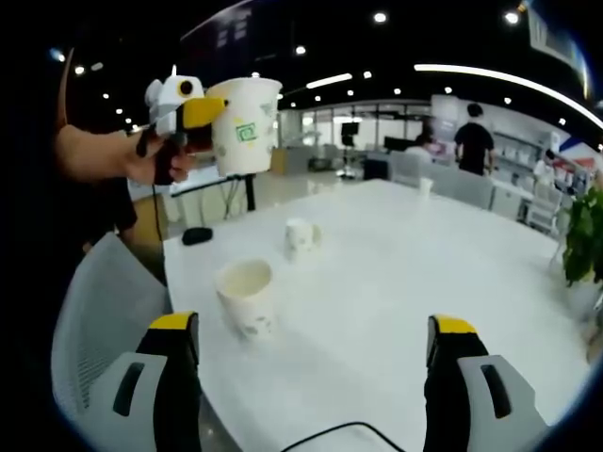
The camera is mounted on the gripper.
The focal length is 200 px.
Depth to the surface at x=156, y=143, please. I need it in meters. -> Approximately 0.184 m.
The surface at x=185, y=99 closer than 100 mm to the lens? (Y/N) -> N.
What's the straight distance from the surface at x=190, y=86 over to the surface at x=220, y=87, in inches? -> Approximately 5.6 in.
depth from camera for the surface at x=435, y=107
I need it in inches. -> Approximately 154.1 in.
